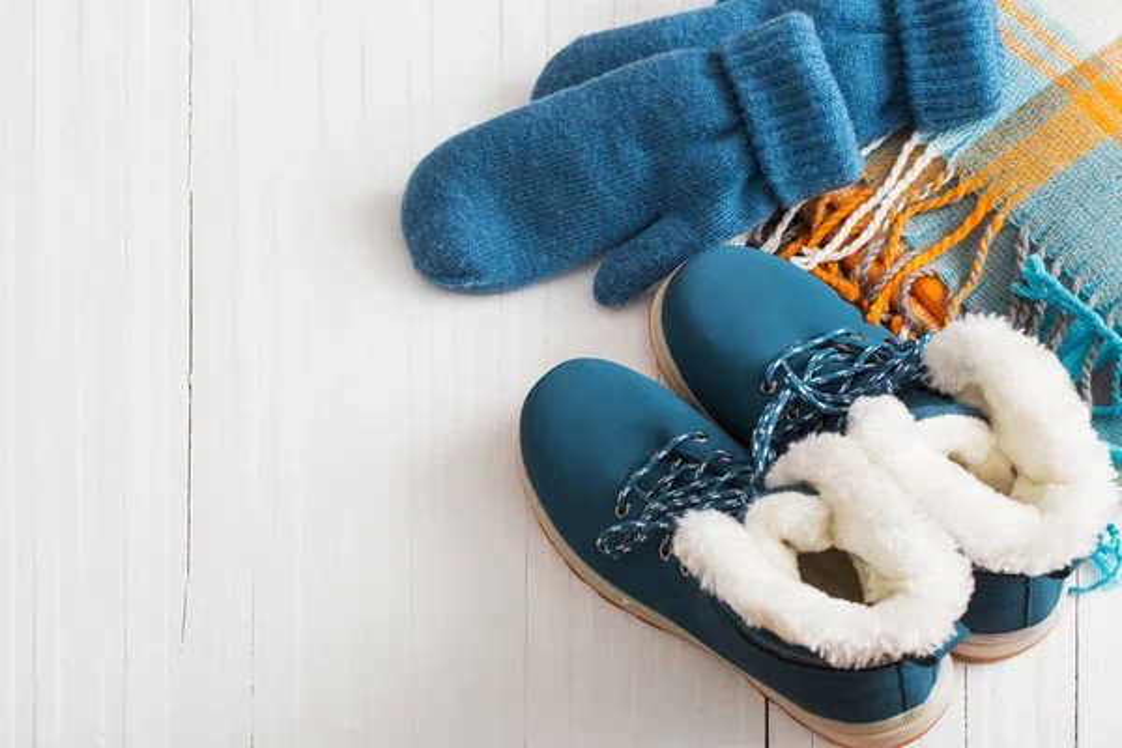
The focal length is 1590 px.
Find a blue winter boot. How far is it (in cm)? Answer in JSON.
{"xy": [924, 434], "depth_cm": 73.4}
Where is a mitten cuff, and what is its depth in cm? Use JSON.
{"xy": [793, 109], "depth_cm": 81.6}
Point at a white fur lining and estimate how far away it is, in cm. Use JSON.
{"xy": [819, 524], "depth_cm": 73.6}
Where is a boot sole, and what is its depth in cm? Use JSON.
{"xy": [973, 640], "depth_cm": 79.5}
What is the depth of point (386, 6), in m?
0.875
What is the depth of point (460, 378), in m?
0.855
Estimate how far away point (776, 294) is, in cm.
82.3
